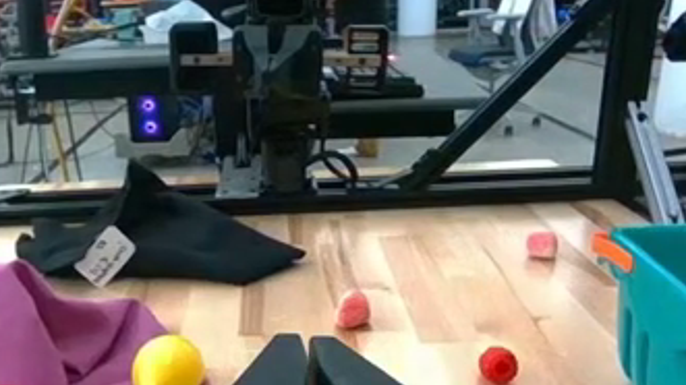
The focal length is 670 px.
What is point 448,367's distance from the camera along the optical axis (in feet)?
1.50

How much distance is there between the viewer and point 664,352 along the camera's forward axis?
37.3 centimetres

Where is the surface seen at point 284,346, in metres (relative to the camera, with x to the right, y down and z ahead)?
(-0.009, 0.023, 0.099)

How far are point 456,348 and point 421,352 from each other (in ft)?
0.08

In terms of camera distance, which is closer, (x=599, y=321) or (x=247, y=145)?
(x=599, y=321)

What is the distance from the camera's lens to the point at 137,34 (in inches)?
52.77

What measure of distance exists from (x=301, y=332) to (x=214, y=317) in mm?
75

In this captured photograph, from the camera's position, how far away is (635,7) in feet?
2.44

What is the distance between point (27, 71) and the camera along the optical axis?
107.0cm

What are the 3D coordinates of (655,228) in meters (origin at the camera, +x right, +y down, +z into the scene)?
(0.194, 0.024, 0.453)

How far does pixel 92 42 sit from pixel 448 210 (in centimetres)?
82.9

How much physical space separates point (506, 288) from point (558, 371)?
0.13 m

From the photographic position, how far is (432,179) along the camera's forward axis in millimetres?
800

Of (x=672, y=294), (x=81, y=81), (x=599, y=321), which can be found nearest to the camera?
(x=672, y=294)

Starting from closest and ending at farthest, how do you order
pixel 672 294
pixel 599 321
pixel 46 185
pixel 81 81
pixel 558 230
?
pixel 672 294 → pixel 599 321 → pixel 558 230 → pixel 46 185 → pixel 81 81

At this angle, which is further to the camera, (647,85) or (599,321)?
(647,85)

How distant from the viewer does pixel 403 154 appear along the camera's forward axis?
3.597ft

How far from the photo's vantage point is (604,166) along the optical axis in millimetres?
797

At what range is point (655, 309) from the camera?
374mm

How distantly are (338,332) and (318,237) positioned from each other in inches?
7.48

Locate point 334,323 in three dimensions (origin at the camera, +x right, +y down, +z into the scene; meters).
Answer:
(-0.007, 0.102, 0.519)

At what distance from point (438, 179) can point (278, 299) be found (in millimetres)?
327

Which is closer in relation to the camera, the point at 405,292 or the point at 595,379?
the point at 595,379
